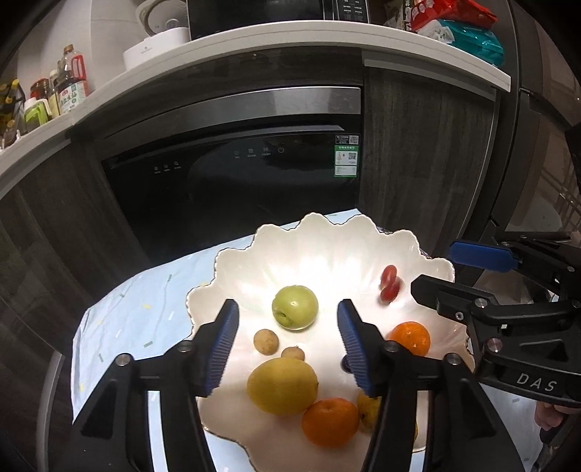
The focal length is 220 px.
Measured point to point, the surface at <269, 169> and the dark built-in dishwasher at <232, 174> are 7.4 cm apart.
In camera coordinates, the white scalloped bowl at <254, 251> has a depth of 26.3 cm.
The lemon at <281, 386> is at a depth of 14.6 cm.
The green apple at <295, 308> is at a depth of 21.1 cm.
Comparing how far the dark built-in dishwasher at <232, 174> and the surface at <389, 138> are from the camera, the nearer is the surface at <389, 138>.
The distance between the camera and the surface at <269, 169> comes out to 40.6 cm.
